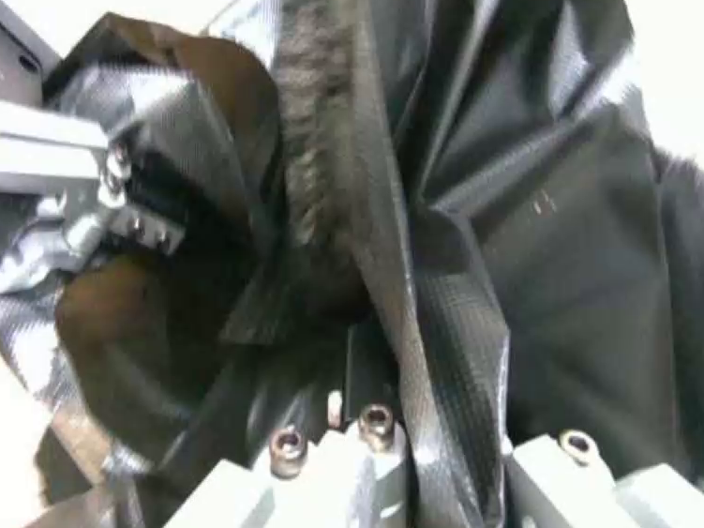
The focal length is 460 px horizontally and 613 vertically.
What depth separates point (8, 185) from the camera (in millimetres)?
129

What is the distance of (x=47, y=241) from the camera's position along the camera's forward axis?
14.7 centimetres

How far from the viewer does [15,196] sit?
0.133 metres

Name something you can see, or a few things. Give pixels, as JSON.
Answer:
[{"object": "bag", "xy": [567, 231]}]

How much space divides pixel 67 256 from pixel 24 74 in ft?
0.148

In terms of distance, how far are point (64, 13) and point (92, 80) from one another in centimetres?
17.2

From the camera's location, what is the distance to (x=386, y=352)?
8.7 centimetres

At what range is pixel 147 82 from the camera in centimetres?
14.1

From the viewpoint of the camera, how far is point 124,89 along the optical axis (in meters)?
0.147

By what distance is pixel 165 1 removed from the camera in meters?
0.262

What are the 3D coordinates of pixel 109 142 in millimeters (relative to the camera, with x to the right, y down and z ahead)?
(-77, -29, 148)

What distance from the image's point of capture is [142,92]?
0.465 feet

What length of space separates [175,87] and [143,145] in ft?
0.050

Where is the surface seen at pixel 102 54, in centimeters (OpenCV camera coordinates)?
(-8.0, -5.0, 15.1)
